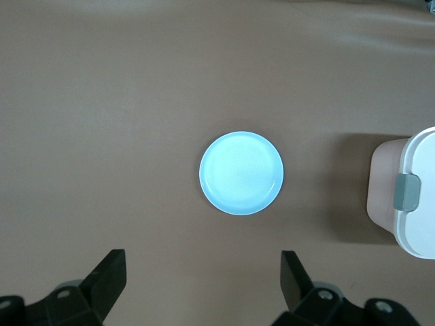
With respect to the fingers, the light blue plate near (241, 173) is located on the right.
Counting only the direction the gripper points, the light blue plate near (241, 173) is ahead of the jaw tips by 43.3 cm.
